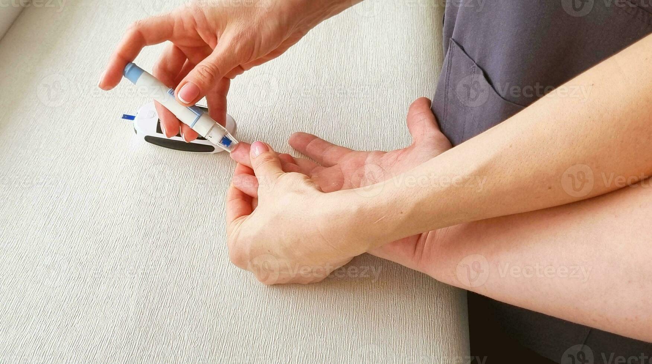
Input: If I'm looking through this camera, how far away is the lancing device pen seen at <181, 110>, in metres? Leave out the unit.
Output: 0.410
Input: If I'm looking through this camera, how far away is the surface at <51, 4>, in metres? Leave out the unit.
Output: 0.521
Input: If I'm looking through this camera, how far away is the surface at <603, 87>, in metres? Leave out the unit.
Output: 0.311
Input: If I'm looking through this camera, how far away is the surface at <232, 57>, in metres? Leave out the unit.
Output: 0.398
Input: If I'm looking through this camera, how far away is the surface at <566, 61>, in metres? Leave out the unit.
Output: 0.376
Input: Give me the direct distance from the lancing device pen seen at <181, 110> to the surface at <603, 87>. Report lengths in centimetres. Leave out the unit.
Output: 27.5
